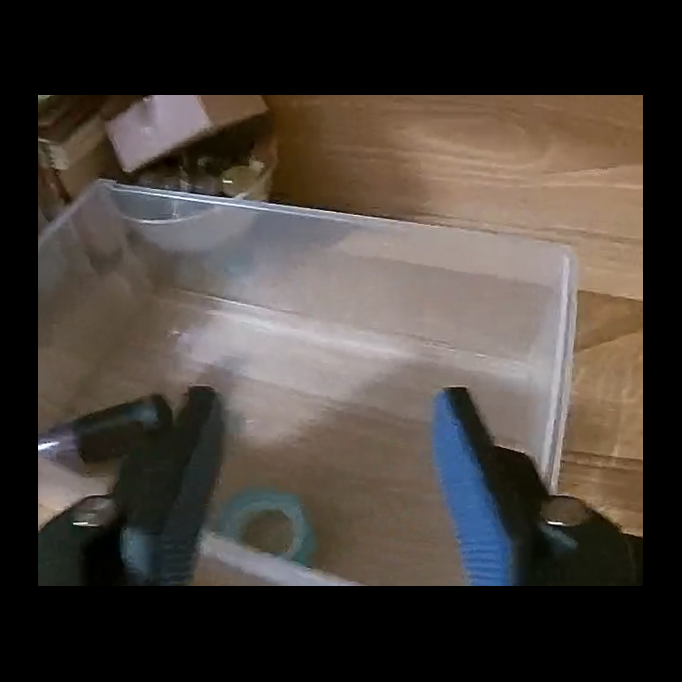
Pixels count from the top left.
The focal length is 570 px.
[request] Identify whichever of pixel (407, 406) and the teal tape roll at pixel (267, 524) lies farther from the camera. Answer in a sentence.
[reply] I'd go with pixel (407, 406).
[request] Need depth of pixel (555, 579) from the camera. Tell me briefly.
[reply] Maybe 2.8 inches.
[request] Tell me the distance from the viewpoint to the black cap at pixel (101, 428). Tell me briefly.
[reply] Maybe 9.6 inches.
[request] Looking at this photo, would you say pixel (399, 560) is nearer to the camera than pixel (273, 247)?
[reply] yes
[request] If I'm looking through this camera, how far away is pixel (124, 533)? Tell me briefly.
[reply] Somewhere near 3.0 inches.
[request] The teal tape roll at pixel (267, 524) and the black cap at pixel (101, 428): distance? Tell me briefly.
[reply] approx 3.4 inches
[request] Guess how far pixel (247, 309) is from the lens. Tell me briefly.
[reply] 12.7 inches, roughly.
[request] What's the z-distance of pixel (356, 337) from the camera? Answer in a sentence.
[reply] The camera is 11.9 inches from pixel (356, 337).
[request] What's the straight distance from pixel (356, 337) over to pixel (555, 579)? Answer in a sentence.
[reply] They're about 9.2 inches apart.
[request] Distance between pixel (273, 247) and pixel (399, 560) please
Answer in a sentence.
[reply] I'd say 6.3 inches.
